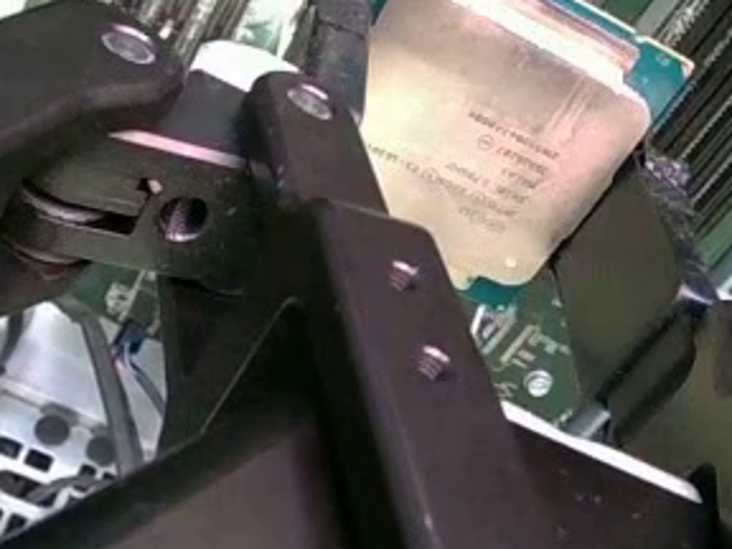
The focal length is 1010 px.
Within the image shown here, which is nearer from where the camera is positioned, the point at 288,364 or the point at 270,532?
the point at 270,532

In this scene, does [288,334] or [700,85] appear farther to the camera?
[700,85]

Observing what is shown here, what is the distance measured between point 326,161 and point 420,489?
0.043m

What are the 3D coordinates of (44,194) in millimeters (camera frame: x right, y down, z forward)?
(-31, -8, 100)

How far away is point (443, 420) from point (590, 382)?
0.224ft

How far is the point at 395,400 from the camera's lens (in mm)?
72

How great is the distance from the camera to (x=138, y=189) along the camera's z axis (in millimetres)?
102

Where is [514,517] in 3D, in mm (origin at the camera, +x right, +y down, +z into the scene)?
(10, 16, 69)

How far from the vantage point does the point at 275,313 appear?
0.297ft

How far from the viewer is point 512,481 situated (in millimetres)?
72

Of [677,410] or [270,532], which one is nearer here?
[270,532]

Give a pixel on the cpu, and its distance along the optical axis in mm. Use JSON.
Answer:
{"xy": [507, 125], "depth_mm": 143}

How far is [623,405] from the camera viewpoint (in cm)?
12.9

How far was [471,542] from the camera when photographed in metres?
0.065

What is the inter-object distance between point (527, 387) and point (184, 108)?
7.69 inches

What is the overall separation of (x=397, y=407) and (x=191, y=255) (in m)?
0.042

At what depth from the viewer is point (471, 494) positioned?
2.70 inches

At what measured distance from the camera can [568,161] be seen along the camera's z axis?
0.146 meters
